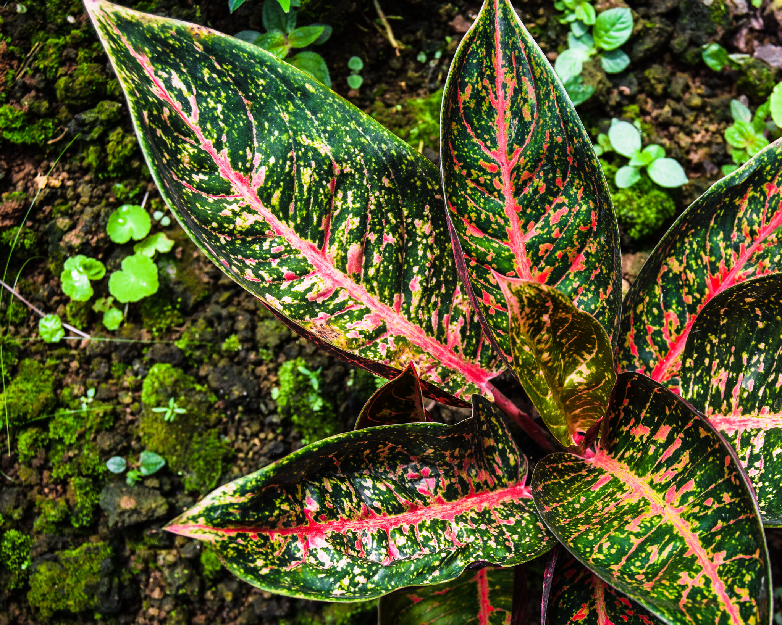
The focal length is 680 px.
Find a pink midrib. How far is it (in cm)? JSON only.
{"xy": [318, 255], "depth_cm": 26.1}
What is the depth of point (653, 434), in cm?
22.9
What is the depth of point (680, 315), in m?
0.27
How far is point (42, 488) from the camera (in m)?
0.34
